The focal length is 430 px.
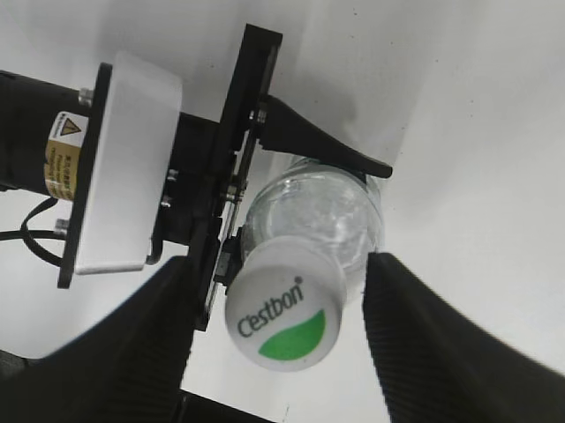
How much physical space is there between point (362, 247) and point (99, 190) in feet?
0.305

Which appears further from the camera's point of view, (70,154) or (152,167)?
(70,154)

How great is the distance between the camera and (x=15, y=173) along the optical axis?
207 millimetres

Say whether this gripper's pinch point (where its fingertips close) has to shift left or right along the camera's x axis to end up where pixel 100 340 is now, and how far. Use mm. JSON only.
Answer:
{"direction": "left", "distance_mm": 32}

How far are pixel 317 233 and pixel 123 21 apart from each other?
0.217m

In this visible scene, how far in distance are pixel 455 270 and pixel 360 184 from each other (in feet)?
0.460

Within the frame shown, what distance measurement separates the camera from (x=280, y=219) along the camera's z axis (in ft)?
0.543

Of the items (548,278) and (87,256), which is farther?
(548,278)

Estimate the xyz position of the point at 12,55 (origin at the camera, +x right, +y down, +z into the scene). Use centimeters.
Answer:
(-19.3, -10.0, 31.0)

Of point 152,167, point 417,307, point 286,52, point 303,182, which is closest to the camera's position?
point 417,307

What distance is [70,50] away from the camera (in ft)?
0.983

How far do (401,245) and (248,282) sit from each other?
0.194 metres

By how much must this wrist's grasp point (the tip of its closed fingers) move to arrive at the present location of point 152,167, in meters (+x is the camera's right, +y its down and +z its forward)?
(-0.042, -0.034, 0.020)

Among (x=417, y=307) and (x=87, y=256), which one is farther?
(x=87, y=256)

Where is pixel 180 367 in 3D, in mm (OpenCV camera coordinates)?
(-26, 42, 107)

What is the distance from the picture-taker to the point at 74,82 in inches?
12.02

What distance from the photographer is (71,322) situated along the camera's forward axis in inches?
14.33

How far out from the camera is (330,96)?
0.891 ft

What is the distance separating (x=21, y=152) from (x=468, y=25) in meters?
0.241

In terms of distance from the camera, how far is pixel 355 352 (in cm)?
31.7

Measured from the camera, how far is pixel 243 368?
1.118 ft

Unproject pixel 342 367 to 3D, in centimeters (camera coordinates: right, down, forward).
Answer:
(4.3, 12.7, 32.2)

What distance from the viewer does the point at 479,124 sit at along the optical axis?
25.8cm

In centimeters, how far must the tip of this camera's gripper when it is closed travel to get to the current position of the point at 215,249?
11.4

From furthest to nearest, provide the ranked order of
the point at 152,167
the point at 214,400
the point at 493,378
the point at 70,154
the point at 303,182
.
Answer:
the point at 214,400, the point at 70,154, the point at 303,182, the point at 152,167, the point at 493,378

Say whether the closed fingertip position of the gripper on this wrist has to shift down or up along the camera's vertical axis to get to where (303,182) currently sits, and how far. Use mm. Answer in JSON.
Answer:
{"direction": "up", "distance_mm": 30}

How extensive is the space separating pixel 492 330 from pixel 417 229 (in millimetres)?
85
